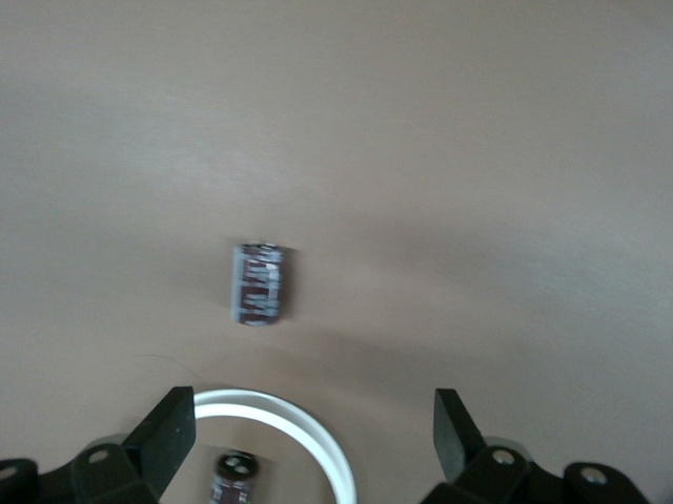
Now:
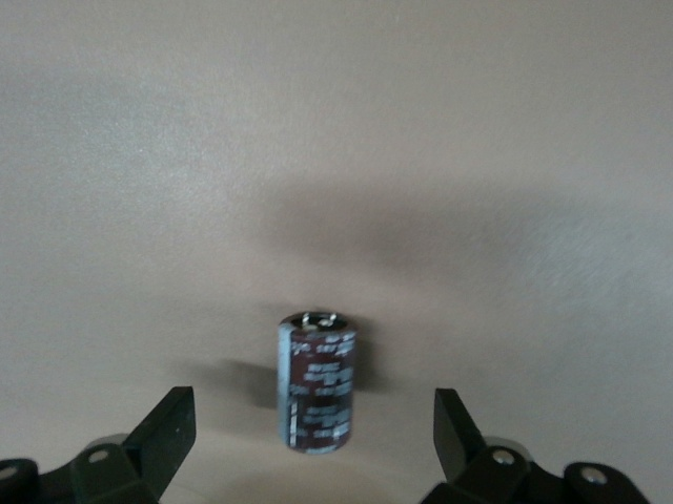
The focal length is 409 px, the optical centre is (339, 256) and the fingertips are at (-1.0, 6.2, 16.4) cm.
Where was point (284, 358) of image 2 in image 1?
[236, 264]
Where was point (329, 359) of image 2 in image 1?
[264, 263]
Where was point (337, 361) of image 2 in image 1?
[269, 264]
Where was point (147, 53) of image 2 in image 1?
[145, 78]
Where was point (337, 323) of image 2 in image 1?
[273, 248]
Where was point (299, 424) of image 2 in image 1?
[242, 305]
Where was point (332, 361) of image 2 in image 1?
[266, 264]
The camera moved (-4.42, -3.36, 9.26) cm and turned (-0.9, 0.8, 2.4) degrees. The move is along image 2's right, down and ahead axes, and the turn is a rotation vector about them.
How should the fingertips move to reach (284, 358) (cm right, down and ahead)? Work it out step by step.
Match in image 1: (236, 264)
Lens distortion: small
Corrected for the turn = (236, 264) rotated by (0.9, -0.8, -2.4) degrees = (230, 262)
Shift in y = 262 - 358 = -96 px
Pixels from centre = 262 - 256 = 6 px
Depth = (focal length × move down - pixels from centre × move ahead) / shift = (409 × (-3.36) - 6 × 9.26) / (-96) = (-1374.24 - 55.56) / (-96) = -1429.8 / (-96) = 14.9 cm
Right of the camera = (x - centre x) × depth / focal length = (284 - 339) × 14.9 / 409 = -2.0 cm
Down from the camera = (y - centre y) × depth / focal length = (358 - 256) × 14.9 / 409 = 3.7 cm
From the fingertips = (right, down, depth) - fingertips = (-2.0, 3.7, 14.9) - (-1.0, 6.2, 16.4) = (-1.0, -2.5, -1.5) cm
Between the fingers? no
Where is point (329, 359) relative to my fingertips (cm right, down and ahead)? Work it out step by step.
Match in image 1: (264, 263)
Lens distortion: small
Corrected for the turn = (264, 263) rotated by (0.9, -0.8, -2.4) degrees = (258, 260)
Shift in y = 260 - 359 = -99 px
Pixels from centre = 260 - 256 = 4 px
Depth = (focal length × move down - pixels from centre × move ahead) / shift = (409 × (-3.36) - 4 × 9.26) / (-99) = (-1374.24 - 37.04) / (-99) = -1411.28 / (-99) = 14.3 cm
Right of the camera = (x - centre x) × depth / focal length = (329 - 339) × 14.3 / 409 = -0.3 cm
Down from the camera = (y - centre y) × depth / focal length = (359 - 256) × 14.3 / 409 = 3.6 cm
From the fingertips = (right, down, depth) - fingertips = (-0.3, 3.6, 14.3) - (-1.0, 6.2, 16.4) = (0.7, -2.6, -2.1) cm
Between the fingers? no
